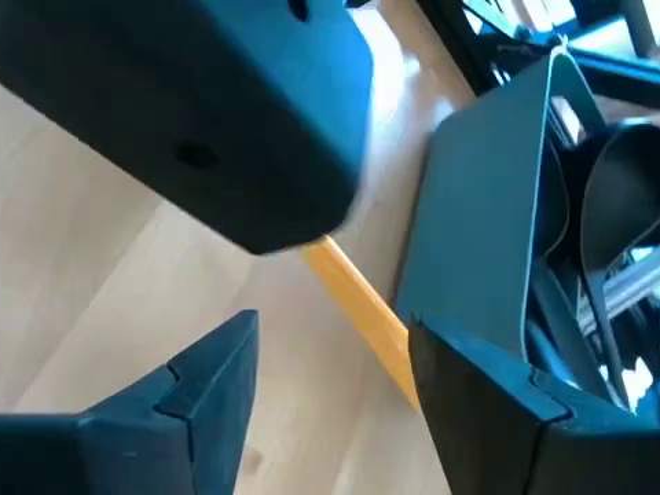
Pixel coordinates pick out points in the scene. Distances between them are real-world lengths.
Between the spot at pixel column 468, row 356 and the spot at pixel column 590, row 157, the distance is 23.4 centimetres.
Between the spot at pixel column 128, row 272 and the spot at pixel column 301, row 271, the one more in the foreground is the spot at pixel column 128, row 272.
The distance from the camera to the spot at pixel column 468, row 356 comes out to 8.1 centimetres.
